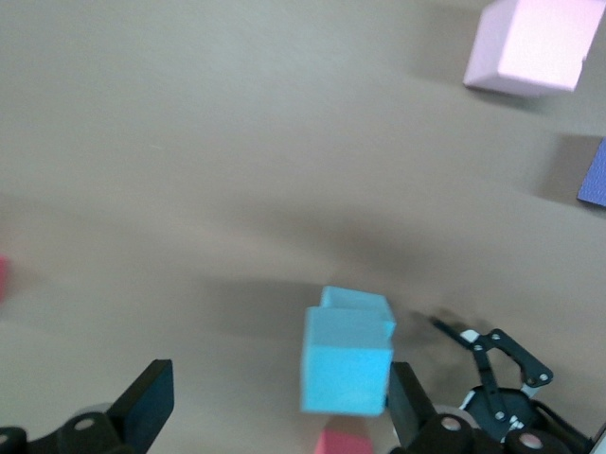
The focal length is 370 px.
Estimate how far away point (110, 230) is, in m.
0.37
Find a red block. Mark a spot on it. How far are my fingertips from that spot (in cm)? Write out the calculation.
Where the fingertips would meet: pixel (282, 369), depth ≈ 16.4 cm
Red block: pixel (329, 440), depth ≈ 42.3 cm
Forward = object depth − fingertip depth = 42.3 − 16.4 = 25.9 cm
Right of the fingertips ≈ 3.7 cm
Down from the fingertips ≈ 18.1 cm
Straight-line distance = √(forward² + right² + down²) = √(25.9² + 3.7² + 18.1²) = 31.8 cm
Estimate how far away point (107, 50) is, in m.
0.32
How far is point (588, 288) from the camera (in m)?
0.38
